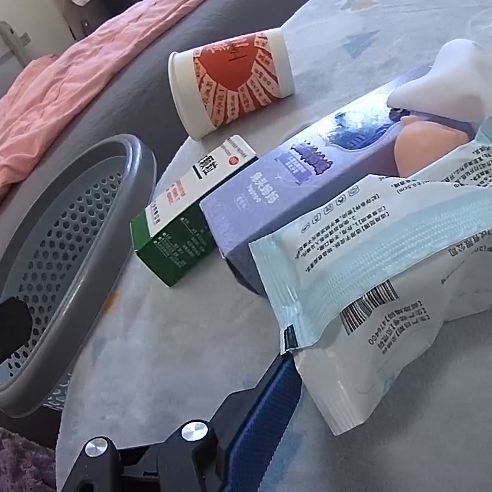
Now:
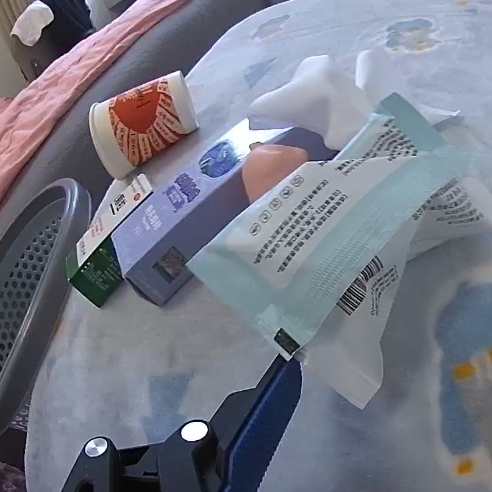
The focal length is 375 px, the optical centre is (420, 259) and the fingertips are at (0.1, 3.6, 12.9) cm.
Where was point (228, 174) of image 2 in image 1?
[370, 147]
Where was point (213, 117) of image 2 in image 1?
[312, 84]
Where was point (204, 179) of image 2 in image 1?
[336, 150]
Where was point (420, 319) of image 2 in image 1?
out of view
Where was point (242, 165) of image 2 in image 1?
[391, 139]
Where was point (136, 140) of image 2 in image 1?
[224, 97]
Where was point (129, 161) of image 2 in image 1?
[212, 120]
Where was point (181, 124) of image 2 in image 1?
[278, 86]
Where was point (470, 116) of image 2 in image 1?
out of view
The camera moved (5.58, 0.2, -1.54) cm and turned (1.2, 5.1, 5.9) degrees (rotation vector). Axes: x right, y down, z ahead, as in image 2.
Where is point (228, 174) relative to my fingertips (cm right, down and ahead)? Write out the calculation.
In image 1: (370, 147)
Lens distortion: too large to triangulate
Depth by eye ≈ 16.3 cm
Right of the camera ≈ -9.4 cm
Down from the camera ≈ -4.2 cm
From the fingertips = (right, down, depth) - fingertips = (-9.4, -4.2, 16.3) - (0.1, 3.6, 12.9) = (-9.5, -7.8, 3.4) cm
Would closing now pinch that exact spot? no
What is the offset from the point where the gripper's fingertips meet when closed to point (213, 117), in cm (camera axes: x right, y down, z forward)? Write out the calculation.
In image 1: (312, 84)
Lens distortion: too large to triangulate
Depth by eye ≈ 26.1 cm
Right of the camera ≈ -17.2 cm
Down from the camera ≈ -11.7 cm
From the fingertips = (right, down, depth) - fingertips = (-17.2, -11.7, 26.1) - (0.1, 3.6, 12.9) = (-17.3, -15.3, 13.2) cm
Would closing now pinch that exact spot? no
